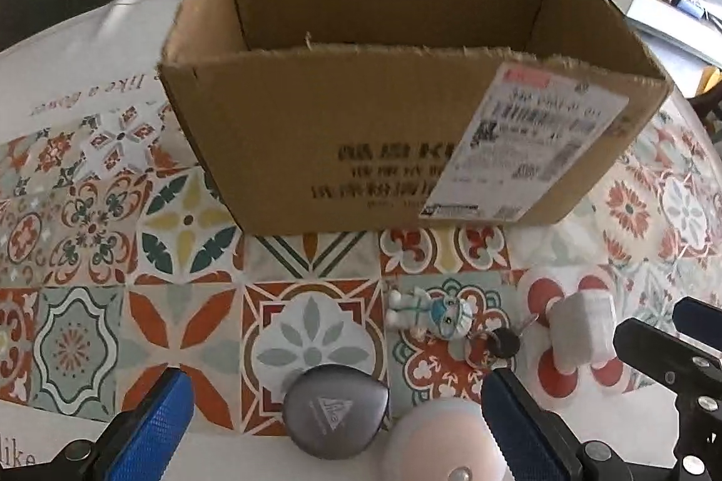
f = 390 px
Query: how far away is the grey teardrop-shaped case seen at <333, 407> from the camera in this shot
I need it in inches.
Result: Maybe 7.6 inches.
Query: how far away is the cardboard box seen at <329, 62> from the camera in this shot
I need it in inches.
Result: Maybe 4.9 inches.
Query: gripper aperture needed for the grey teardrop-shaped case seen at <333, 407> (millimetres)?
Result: Best guess: 53 millimetres.
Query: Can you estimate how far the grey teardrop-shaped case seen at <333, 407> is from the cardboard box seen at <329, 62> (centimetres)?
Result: They're about 16.2 centimetres apart.
